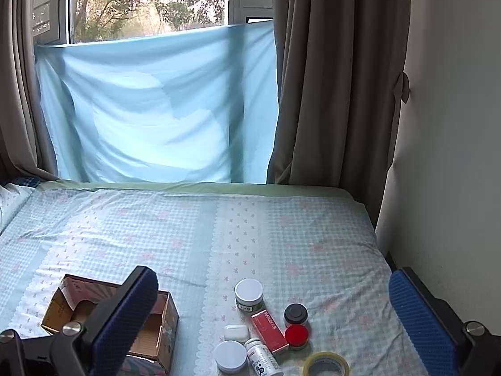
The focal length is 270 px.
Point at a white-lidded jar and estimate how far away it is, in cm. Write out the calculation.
Pixel: (249, 294)
Opposite edges: (234, 297), (263, 294)
Size in the image = sqrt((263 - 234)^2 + (297 - 294)^2) = 29 px
True size ≈ 6.7 cm
Depth = focal length * true size / size in the image = 270 * 6.7 / 29 = 62.4 cm
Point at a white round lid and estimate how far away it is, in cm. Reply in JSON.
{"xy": [229, 355], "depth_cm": 48.9}
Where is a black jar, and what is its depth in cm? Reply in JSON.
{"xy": [296, 314], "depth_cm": 57.5}
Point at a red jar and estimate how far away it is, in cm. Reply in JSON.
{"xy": [296, 336], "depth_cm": 53.5}
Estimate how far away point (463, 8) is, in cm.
48.2
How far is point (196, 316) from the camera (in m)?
0.608
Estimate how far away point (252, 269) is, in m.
0.737
